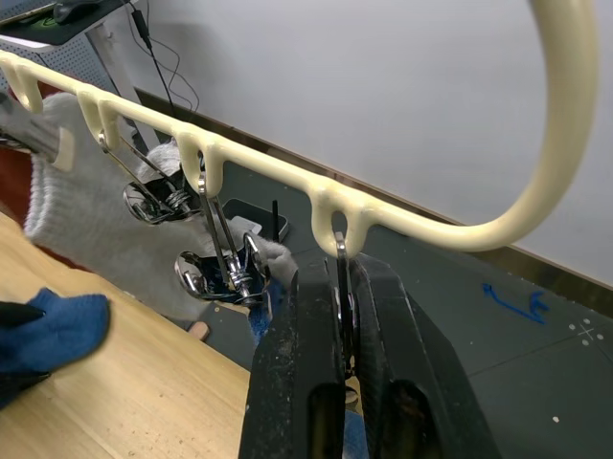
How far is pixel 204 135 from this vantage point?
0.101 meters

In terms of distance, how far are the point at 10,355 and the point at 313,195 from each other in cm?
37.2

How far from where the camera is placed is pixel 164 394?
0.306 metres

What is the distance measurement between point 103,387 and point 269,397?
322 mm

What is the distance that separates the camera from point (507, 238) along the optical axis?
7.6 cm

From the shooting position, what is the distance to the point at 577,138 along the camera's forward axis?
0.232 feet

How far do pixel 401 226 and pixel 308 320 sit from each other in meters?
0.034

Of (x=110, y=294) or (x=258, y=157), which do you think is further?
(x=110, y=294)

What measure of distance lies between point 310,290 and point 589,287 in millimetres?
1243

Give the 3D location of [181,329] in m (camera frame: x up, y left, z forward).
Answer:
(-0.092, 0.116, 0.342)

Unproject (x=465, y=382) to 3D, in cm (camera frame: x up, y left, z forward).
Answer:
(-2.5, -2.6, 6.2)

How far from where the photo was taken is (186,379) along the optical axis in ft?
1.027

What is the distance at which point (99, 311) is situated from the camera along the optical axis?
35.6cm

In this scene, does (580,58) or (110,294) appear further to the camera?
(110,294)

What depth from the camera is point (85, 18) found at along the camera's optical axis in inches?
35.44

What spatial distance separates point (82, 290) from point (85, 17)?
850 millimetres

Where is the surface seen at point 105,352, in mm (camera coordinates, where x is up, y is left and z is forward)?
(-111, 181, 333)

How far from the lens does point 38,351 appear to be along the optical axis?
0.334 metres

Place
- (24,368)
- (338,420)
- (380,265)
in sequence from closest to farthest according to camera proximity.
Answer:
(338,420) → (380,265) → (24,368)

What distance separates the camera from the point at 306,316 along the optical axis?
71 millimetres

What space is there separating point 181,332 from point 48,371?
11.6cm

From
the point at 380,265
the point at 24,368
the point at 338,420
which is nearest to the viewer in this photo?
the point at 338,420

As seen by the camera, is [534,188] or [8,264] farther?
[8,264]
